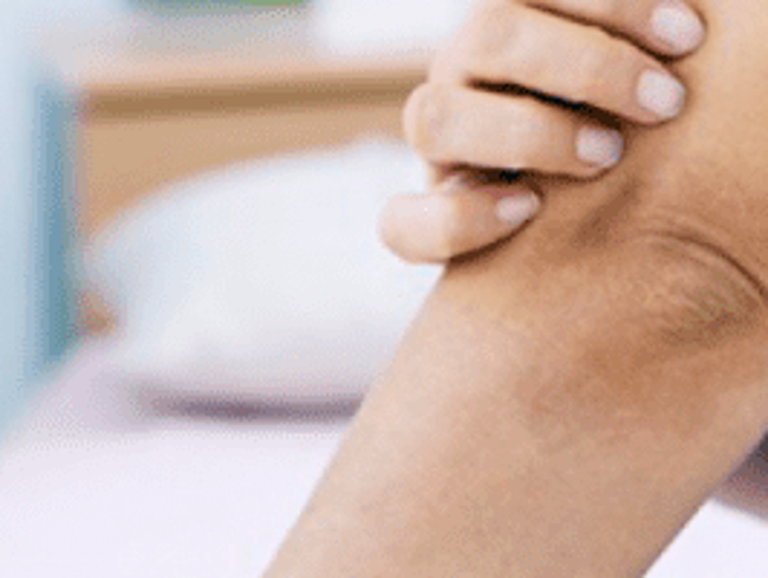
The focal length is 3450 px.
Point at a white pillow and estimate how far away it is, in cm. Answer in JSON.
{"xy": [261, 281], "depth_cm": 313.2}
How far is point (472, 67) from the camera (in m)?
1.67
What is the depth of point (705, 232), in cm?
151.9
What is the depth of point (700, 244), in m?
1.52
